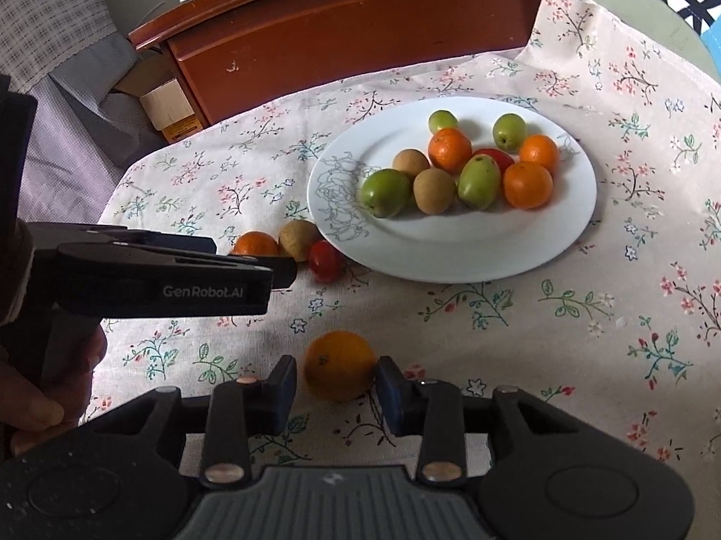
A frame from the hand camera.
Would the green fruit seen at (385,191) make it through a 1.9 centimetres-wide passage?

No.

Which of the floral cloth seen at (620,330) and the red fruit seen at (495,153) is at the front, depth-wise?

floral cloth

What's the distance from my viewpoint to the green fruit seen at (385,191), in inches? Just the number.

8.7

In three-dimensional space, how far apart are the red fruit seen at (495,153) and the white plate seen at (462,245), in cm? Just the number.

7.5

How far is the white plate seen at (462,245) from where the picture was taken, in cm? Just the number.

20.6

